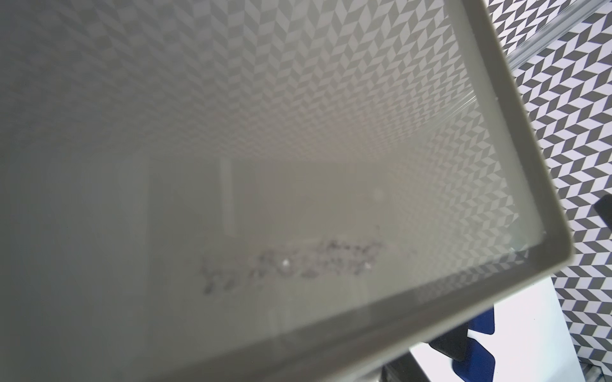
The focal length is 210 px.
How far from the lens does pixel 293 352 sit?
59mm

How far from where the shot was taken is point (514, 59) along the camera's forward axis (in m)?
0.56

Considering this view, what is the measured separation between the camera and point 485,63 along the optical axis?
0.10m

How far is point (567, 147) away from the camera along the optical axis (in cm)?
51.4

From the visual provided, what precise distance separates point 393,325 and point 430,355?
31.7 cm

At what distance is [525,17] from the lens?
0.46m

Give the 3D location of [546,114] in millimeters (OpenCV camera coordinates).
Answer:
(559, -216, 541)

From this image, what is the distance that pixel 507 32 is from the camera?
48.1 centimetres

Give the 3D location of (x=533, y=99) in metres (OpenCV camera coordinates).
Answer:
(0.543, -0.261, 0.559)

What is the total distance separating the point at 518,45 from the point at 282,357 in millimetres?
780

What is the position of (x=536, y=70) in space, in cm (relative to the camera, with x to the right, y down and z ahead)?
(54.2, -32.5, 54.9)

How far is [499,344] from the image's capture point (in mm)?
372

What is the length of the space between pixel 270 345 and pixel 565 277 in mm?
771

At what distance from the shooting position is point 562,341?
454mm

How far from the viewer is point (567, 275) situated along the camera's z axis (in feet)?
1.70

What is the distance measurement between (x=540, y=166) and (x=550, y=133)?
26.07 inches
